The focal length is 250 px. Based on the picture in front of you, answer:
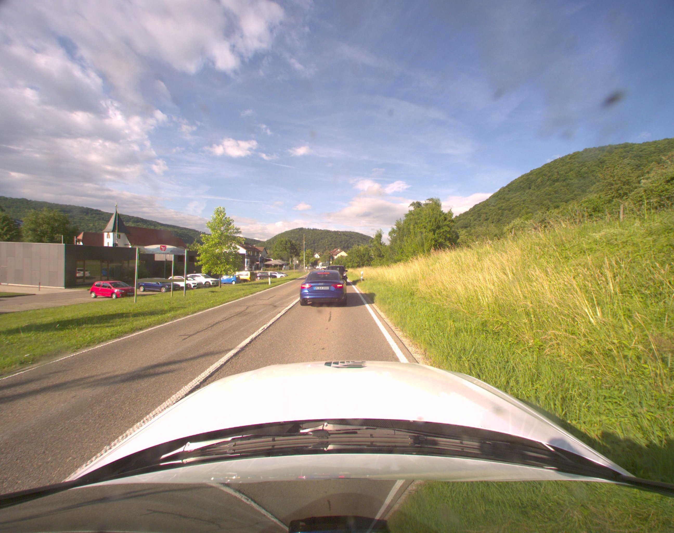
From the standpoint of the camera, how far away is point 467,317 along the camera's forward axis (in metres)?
6.35

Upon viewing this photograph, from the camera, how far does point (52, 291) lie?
88.4 ft

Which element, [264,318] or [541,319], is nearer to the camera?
[541,319]

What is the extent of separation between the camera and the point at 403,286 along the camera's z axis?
44.2ft

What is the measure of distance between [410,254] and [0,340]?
71.9 ft

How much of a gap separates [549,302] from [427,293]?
5054 millimetres

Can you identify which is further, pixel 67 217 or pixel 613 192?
pixel 67 217

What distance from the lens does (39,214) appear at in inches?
2219

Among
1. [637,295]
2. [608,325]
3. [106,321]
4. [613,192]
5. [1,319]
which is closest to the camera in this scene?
[608,325]

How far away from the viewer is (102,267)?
32.7m

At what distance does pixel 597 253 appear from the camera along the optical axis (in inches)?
247

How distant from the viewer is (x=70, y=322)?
29.0ft

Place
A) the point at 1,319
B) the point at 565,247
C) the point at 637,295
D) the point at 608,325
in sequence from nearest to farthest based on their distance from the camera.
the point at 608,325 → the point at 637,295 → the point at 565,247 → the point at 1,319

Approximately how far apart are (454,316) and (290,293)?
10.0m

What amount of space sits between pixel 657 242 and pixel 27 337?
15773 millimetres

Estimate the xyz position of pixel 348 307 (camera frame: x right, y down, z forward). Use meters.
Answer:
(0.26, 1.54, 9.30)

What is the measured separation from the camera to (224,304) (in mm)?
11003

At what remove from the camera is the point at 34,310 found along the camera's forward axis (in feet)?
52.3

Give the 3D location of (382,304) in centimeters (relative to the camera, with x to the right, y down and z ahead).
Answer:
(154, 146, 958)

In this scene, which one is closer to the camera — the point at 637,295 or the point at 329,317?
the point at 637,295

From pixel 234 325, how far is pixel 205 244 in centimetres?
2101

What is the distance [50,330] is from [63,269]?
30.6 meters

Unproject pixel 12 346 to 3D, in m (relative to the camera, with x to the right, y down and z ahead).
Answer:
(-7.90, 1.92, 6.06)
